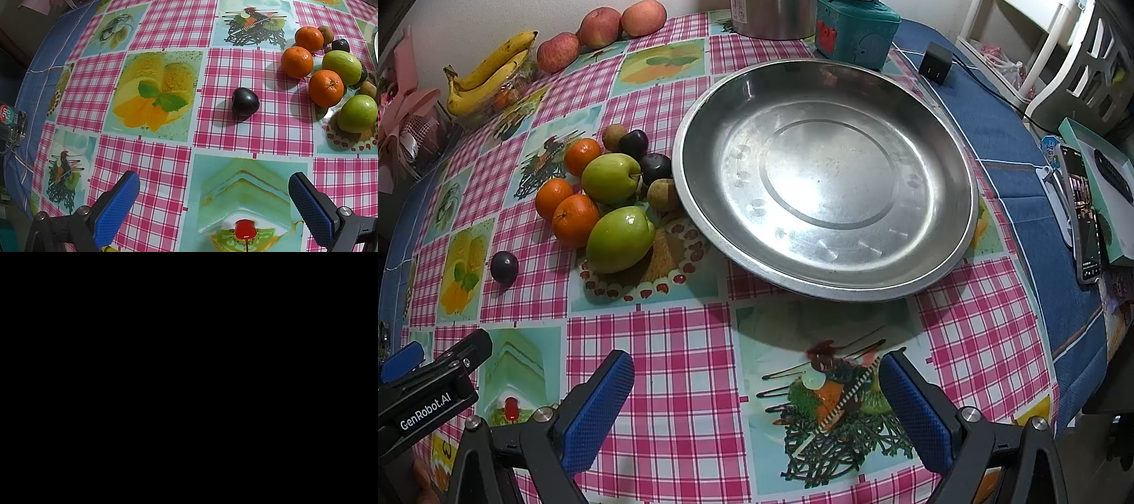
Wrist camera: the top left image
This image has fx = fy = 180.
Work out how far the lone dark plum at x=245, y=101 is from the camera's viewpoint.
Roughly 16.6 cm.
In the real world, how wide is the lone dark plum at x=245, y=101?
Roughly 2.6 cm.
